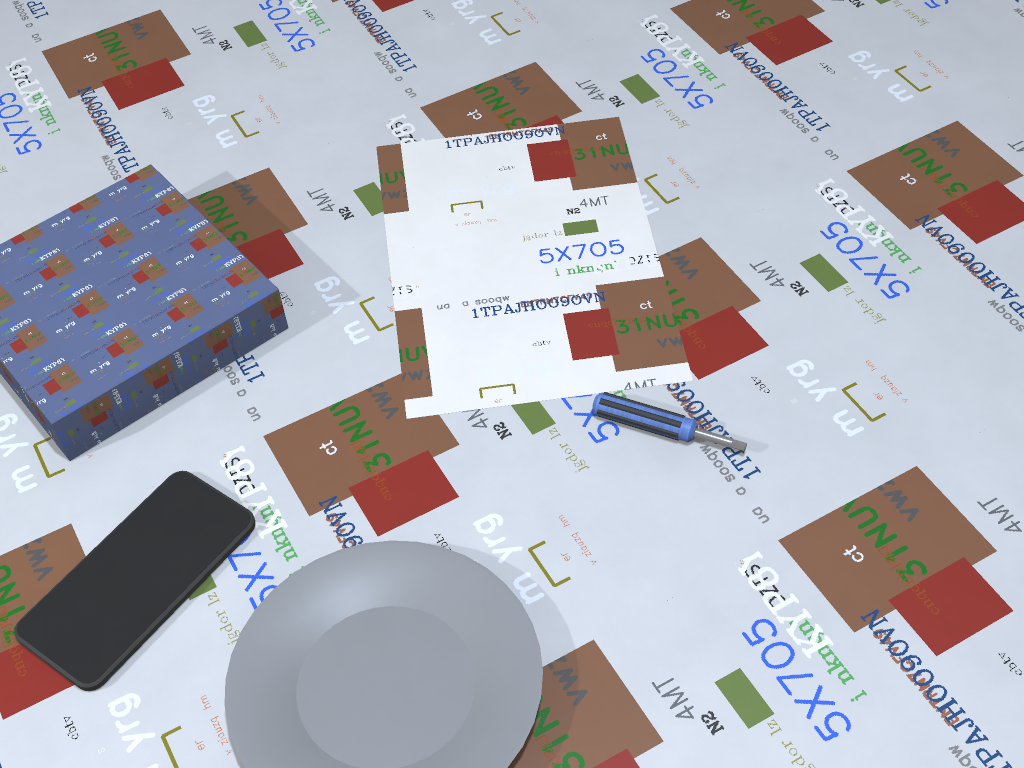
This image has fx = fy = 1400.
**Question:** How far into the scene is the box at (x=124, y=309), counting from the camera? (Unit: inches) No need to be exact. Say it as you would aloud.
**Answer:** Forty-one inches.

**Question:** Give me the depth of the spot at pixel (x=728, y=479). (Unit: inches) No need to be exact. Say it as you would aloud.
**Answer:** Thirty-eight inches.

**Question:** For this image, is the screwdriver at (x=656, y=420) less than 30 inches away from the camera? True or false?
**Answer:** False.

